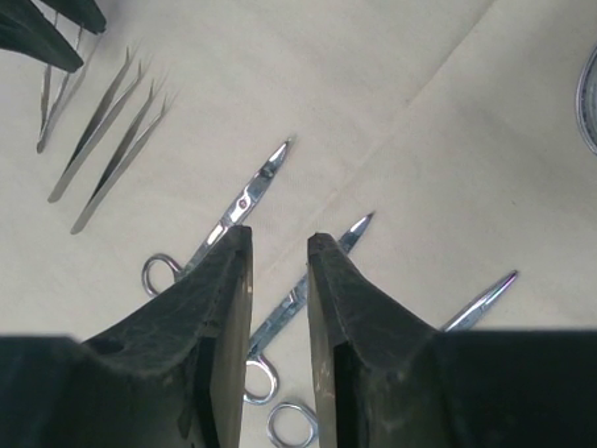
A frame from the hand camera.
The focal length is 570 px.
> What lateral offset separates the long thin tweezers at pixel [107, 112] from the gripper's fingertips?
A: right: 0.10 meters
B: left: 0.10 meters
B
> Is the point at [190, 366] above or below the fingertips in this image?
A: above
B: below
B
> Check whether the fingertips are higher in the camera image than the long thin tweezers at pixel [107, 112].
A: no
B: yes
A
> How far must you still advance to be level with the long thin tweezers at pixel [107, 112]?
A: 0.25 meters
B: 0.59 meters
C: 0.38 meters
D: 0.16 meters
D
